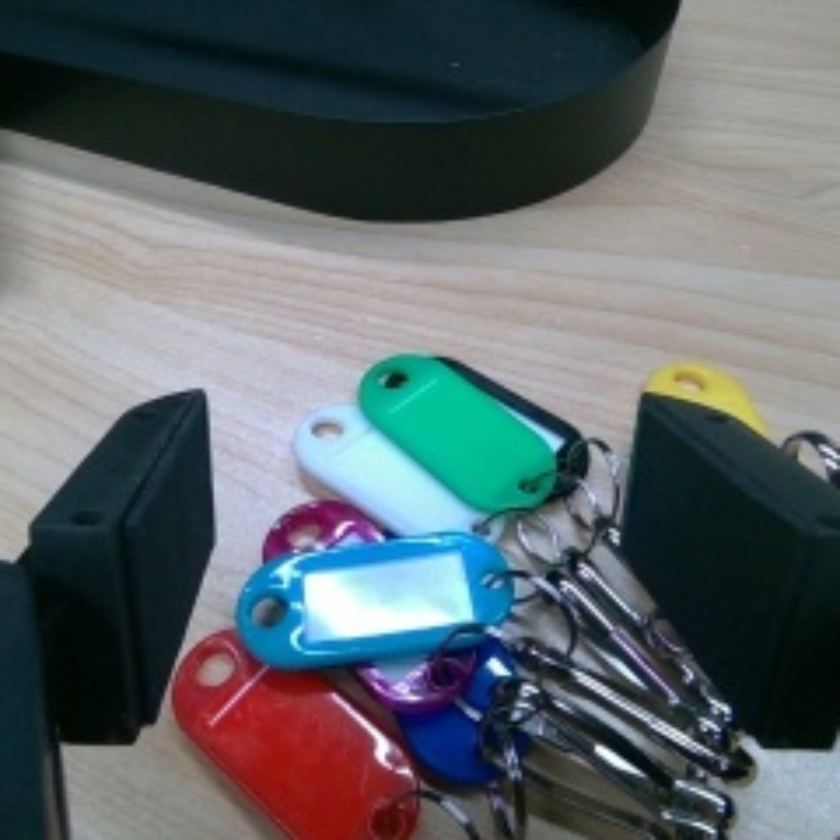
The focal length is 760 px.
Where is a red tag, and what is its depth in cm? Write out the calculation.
Location: (323, 771)
Edges: (249, 795), (343, 701)
Apparent size = sqrt((343 - 249)^2 + (795 - 701)^2) = 133 px
Physical size: about 2.0 cm
Depth = focal length * physical size / apparent size = 760 * 2.0 / 133 = 11.4 cm
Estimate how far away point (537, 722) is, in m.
0.12
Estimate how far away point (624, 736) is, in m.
0.12
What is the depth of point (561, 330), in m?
0.18
